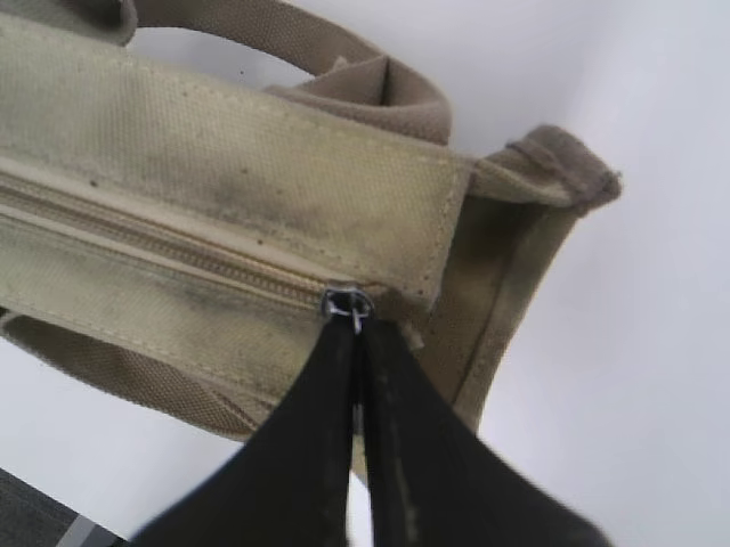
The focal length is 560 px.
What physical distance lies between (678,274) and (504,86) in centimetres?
13.1

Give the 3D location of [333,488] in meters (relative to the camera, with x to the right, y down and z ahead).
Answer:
(-0.004, 0.027, 0.065)

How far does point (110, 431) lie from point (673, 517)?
1.099 feet

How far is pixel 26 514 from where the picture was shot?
1281 millimetres

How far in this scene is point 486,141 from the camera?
0.977 ft

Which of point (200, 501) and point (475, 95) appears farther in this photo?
point (475, 95)

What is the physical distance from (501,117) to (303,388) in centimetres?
23.8

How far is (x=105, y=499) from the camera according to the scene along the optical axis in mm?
367

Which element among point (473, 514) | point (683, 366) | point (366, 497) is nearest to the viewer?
point (473, 514)

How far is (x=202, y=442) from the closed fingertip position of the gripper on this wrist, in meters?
0.266

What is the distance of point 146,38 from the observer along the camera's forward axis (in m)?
0.318

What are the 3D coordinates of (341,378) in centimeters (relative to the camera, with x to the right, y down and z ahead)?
(-0.4, 2.1, 9.3)

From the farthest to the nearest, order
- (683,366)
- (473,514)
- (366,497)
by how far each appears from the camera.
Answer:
(366,497)
(683,366)
(473,514)

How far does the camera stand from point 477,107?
29.6cm

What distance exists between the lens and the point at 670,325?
292mm

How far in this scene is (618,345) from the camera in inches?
11.72

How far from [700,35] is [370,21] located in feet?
0.538

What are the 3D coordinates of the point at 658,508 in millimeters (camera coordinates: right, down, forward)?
(157, 138, 303)

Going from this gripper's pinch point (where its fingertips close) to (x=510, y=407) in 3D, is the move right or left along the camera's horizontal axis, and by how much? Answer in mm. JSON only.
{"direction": "right", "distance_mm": 80}

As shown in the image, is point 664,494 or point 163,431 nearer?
point 664,494

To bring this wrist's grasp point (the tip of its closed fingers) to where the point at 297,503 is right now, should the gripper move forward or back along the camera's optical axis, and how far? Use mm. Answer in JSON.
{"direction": "back", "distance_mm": 59}

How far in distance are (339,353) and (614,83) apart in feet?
0.806

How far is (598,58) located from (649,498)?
0.767 feet

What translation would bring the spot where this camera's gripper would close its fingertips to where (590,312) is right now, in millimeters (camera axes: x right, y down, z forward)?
(119, 6, 177)

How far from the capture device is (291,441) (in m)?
0.076

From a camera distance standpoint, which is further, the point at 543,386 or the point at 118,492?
the point at 118,492

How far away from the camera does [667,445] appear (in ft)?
0.981
